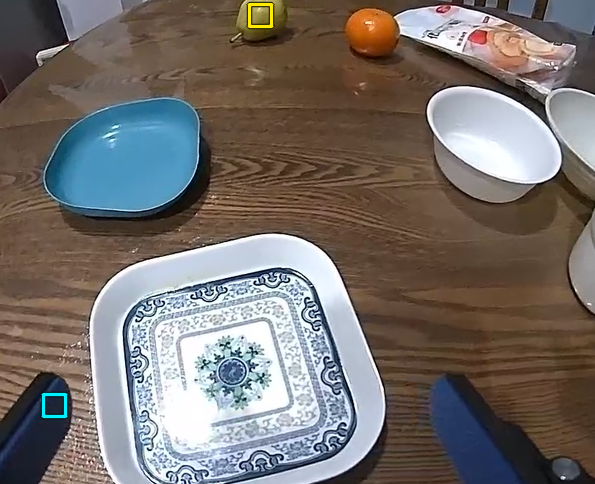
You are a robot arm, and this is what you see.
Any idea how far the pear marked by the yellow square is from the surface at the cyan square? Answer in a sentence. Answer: It's about 44.6cm.
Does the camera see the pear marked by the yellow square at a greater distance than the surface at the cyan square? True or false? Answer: True.
